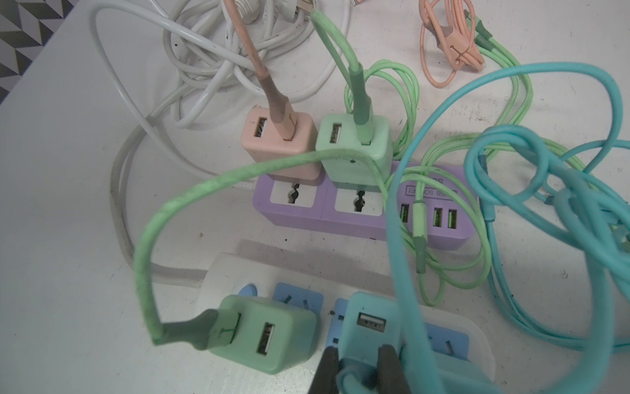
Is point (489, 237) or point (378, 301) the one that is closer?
point (378, 301)

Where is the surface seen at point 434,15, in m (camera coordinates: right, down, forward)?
(0.103, -0.146, 0.213)

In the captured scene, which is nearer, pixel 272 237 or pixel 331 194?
pixel 331 194

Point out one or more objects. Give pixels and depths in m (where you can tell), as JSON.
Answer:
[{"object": "teal plug", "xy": [370, 332], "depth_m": 0.103}, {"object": "teal cable", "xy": [406, 255]}, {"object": "green plug", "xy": [269, 340], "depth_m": 0.121}]

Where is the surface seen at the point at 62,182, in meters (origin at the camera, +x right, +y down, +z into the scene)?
(-0.255, -0.011, 0.301)

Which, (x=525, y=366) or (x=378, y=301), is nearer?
(x=378, y=301)

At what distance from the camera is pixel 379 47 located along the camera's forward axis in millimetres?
255

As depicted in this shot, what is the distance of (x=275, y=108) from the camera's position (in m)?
0.126

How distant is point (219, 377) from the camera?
0.181 metres

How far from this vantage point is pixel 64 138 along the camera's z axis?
1.075 feet

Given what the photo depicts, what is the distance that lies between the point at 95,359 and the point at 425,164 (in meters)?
0.290

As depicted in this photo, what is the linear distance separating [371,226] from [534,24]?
248 millimetres

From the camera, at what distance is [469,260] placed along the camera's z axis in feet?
0.530

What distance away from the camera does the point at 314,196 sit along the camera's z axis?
0.178 meters

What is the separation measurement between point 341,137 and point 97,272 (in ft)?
0.814

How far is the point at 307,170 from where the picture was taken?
162mm

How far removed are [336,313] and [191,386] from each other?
126 millimetres

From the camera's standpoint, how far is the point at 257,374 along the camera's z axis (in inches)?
6.87
